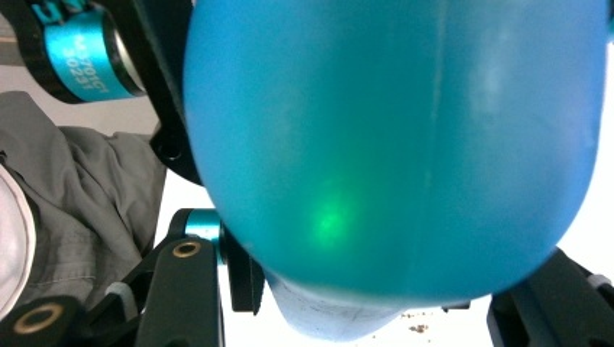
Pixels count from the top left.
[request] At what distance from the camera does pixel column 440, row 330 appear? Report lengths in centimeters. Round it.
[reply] Looks like 27 cm.
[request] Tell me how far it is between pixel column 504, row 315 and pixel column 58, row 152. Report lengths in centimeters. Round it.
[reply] approx 41 cm
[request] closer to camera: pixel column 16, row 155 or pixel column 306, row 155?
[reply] Pixel column 306, row 155, by the look of it.
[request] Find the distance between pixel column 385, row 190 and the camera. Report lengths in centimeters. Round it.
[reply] It's about 4 cm away.
